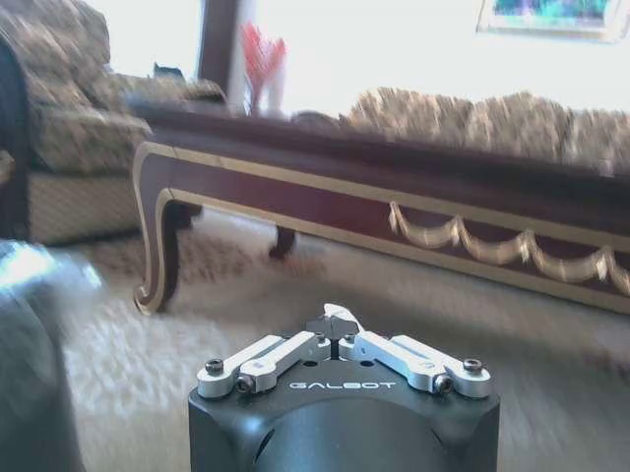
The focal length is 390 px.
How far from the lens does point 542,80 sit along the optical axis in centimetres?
229.1

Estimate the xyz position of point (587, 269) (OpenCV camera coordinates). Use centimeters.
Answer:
(42.3, 4.9, 58.0)

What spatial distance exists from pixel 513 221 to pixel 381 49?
238.3 cm

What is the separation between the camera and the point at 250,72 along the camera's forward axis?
2.80 meters

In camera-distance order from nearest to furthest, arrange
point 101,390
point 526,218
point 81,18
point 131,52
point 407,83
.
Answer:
point 526,218, point 101,390, point 81,18, point 407,83, point 131,52

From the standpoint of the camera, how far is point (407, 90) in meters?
2.34

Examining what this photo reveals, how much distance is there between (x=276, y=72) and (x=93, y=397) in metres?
2.71

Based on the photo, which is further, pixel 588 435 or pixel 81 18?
pixel 81 18

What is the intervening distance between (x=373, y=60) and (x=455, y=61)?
539 millimetres

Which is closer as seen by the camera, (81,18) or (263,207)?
(263,207)

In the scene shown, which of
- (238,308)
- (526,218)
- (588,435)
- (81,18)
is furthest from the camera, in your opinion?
(81,18)

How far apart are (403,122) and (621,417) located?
1845 millimetres

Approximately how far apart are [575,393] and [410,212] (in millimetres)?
661

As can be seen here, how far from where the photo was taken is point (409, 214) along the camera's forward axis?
0.67m

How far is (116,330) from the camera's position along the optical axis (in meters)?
0.84

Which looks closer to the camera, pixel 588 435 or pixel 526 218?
pixel 526 218

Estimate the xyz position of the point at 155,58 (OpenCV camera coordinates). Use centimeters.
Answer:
(-116.8, -136.0, 288.6)

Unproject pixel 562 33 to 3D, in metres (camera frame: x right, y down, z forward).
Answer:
(1.477, -1.195, 2.222)

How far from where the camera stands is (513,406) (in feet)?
2.65

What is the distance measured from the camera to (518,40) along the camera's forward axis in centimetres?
231.1

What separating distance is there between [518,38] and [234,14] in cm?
200.6

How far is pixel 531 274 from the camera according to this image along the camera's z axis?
61.2cm

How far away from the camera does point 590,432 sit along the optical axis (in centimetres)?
76.3
